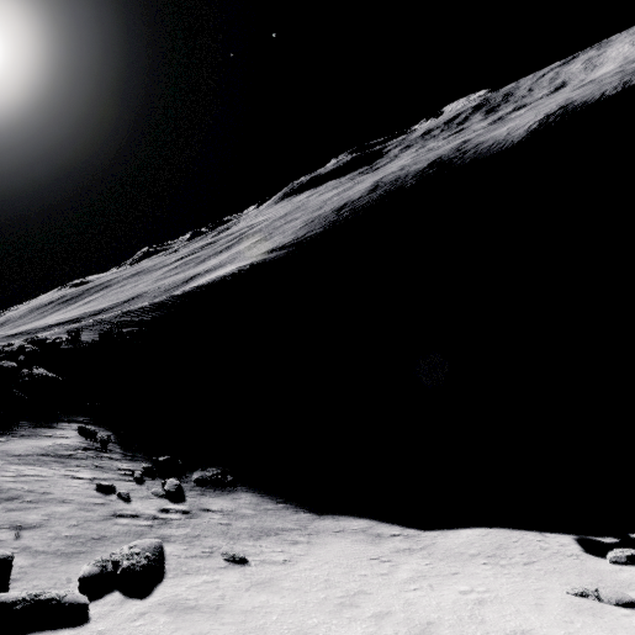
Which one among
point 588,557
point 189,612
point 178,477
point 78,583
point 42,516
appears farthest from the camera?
point 178,477

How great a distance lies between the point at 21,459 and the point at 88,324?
2276cm

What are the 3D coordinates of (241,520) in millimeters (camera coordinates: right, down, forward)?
(-2790, 7477, 15115)

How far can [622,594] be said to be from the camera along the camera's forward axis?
1165 cm

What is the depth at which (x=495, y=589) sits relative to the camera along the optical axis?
1203 centimetres

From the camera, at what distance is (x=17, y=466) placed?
15505 millimetres

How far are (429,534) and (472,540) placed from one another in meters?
1.60

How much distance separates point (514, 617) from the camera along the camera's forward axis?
1066 centimetres

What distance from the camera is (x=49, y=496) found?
1397 centimetres

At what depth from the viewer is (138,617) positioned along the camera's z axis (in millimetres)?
9321

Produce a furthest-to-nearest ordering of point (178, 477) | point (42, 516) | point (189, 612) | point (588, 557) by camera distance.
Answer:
point (178, 477)
point (588, 557)
point (42, 516)
point (189, 612)

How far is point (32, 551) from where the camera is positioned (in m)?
11.2

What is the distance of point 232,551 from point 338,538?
420cm

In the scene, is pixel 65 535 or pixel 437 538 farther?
pixel 437 538

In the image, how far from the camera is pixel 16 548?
11261mm

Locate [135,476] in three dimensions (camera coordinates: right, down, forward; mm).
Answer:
(-7388, 6414, 16703)

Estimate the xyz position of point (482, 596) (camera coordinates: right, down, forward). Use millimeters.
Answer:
(4820, 8035, 11666)

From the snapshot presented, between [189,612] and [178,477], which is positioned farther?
[178,477]

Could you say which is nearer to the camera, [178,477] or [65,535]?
[65,535]

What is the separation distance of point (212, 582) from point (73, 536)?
4.45 metres

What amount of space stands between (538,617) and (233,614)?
7977 millimetres

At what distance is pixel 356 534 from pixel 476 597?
491cm

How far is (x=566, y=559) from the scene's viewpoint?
45.1ft
